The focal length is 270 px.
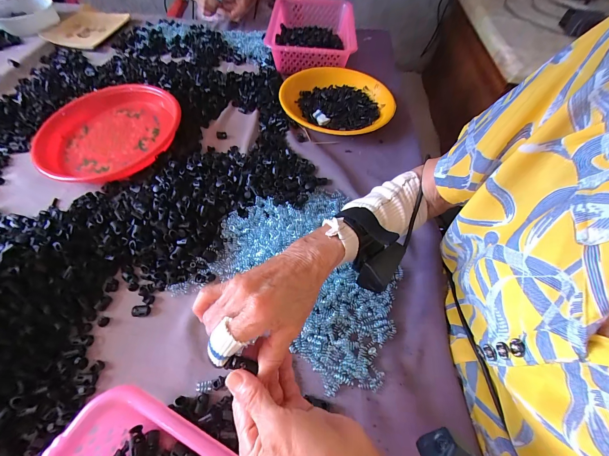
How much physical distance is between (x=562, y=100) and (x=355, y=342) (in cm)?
30.3

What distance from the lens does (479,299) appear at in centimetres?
27.6

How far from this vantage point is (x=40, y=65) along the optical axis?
0.648 meters

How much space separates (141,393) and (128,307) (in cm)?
14.9

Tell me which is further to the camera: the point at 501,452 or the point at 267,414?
the point at 501,452

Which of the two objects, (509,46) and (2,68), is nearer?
(2,68)

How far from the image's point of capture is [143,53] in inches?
27.70

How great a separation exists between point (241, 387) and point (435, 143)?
1.419 m

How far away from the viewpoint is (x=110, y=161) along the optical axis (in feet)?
1.587

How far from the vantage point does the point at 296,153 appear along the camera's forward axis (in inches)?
20.58

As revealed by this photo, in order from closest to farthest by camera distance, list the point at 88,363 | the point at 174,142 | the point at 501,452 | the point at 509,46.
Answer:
1. the point at 501,452
2. the point at 88,363
3. the point at 174,142
4. the point at 509,46

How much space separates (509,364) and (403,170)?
14.79 inches

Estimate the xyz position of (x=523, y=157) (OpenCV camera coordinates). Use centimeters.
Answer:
(17.6, -5.7, 21.4)

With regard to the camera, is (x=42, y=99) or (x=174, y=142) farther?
(x=42, y=99)

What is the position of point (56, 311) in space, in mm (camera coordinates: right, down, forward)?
(-303, 103, 327)

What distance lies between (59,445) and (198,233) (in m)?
0.247

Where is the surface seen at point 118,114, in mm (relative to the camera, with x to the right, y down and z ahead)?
(-377, -230, 543)

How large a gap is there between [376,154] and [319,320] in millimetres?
343

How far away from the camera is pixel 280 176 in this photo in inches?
18.45

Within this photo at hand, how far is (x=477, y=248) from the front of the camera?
0.299m

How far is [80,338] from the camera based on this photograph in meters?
0.324

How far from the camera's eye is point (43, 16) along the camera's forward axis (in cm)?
73.3

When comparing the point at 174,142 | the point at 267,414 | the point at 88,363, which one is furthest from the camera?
the point at 174,142
